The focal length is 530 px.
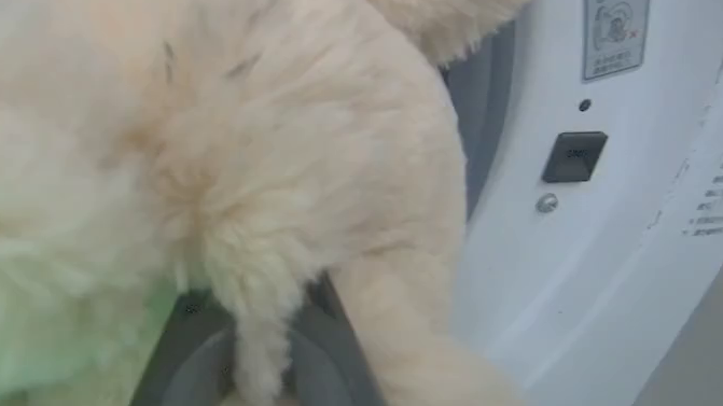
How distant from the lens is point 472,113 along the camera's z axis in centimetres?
20.2

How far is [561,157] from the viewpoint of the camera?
9.09 inches

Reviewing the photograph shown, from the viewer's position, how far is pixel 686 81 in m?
0.217

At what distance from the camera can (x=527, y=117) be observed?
21.6cm

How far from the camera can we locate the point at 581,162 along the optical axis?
0.235m

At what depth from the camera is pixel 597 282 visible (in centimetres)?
26.2

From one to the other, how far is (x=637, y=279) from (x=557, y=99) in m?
0.100

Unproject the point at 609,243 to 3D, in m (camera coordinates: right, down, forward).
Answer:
(0.108, 0.019, 0.256)

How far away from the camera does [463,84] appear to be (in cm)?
19.4

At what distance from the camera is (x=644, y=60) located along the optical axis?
21.9cm

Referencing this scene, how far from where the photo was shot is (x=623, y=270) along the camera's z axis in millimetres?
256

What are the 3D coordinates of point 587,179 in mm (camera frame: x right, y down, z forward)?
(94, -10, 242)

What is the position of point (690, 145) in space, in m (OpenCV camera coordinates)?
(0.125, -0.022, 0.225)

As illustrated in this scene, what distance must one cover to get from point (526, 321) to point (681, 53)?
13.6 cm
